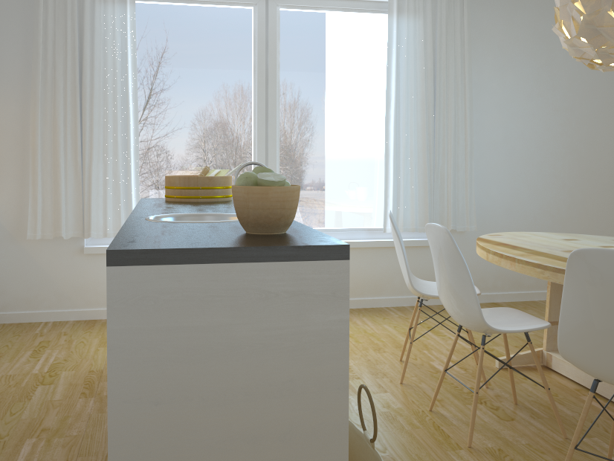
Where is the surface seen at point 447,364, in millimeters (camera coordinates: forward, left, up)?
(3088, -646, -617)

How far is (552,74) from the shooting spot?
5.51m

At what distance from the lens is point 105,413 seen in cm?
310

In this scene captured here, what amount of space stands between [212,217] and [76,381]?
1476 millimetres

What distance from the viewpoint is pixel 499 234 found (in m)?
4.06

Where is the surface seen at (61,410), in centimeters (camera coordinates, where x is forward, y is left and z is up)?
(312, 115, -84)

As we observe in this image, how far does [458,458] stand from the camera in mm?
2656

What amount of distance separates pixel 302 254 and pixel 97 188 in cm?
341

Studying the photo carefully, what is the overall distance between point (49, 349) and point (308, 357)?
2.93 meters

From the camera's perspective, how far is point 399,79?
5205 millimetres

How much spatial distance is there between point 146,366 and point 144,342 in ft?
0.20

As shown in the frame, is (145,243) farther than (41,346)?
No

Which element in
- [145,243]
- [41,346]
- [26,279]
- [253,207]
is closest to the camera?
[145,243]

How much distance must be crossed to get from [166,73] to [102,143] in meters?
0.73

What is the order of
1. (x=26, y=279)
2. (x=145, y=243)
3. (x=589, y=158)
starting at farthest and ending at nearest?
(x=589, y=158) > (x=26, y=279) > (x=145, y=243)

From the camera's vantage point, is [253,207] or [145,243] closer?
[145,243]

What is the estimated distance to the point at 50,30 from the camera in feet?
15.0

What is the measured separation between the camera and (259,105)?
16.6ft

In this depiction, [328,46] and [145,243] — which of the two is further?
[328,46]

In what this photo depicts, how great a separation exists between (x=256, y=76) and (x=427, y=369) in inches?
102

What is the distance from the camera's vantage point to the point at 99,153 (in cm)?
470

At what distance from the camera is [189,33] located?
4938 mm

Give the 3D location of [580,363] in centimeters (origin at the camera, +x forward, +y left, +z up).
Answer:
(222, -91, -44)
